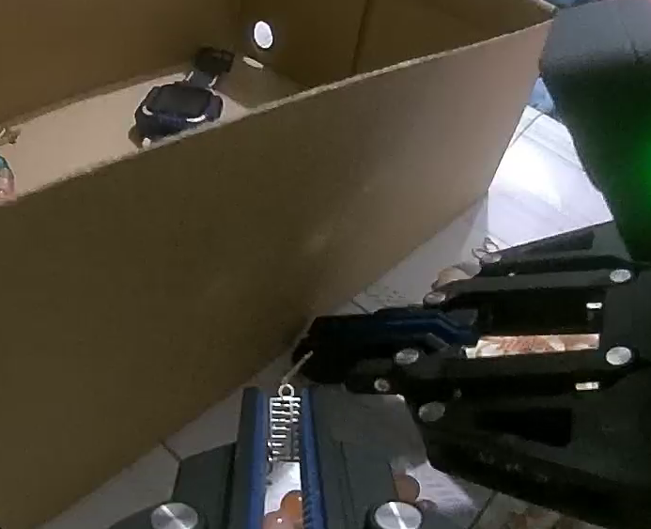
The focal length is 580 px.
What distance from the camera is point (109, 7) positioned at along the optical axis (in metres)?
0.294

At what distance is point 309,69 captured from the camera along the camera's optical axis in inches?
14.35

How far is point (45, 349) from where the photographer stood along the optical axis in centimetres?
10.1

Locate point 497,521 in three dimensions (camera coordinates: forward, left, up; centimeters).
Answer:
(17.7, -6.0, -8.7)

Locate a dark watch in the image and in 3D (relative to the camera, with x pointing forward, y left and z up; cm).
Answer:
[177,105], at (29.3, 7.8, 8.5)

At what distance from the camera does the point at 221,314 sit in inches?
5.91

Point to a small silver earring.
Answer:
(283, 427)

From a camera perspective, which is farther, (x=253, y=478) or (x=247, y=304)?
(x=247, y=304)

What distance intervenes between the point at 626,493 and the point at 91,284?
0.385ft

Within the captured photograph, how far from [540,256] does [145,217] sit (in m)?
0.151

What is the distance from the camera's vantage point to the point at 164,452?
0.560 feet

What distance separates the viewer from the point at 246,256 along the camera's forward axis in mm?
142

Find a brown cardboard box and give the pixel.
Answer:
(104, 284)

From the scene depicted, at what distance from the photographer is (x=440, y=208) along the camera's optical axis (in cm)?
25.9

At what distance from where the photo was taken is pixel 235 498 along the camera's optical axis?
83 mm

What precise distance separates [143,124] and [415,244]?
15.2 cm

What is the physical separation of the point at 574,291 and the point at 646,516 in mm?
88

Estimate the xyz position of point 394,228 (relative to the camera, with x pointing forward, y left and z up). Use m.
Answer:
(0.223, -0.027, 0.014)

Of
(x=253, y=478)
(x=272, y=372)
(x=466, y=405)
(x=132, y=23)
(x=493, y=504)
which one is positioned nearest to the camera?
(x=253, y=478)

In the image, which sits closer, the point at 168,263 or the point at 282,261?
the point at 168,263
